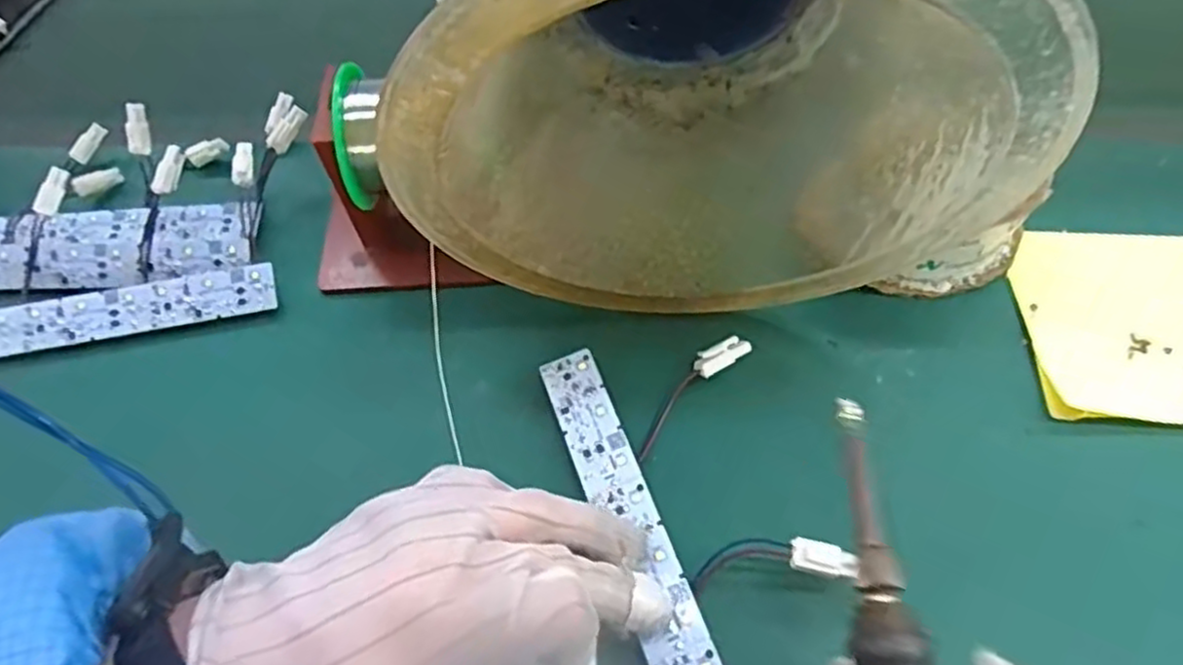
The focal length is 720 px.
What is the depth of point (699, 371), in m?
0.315
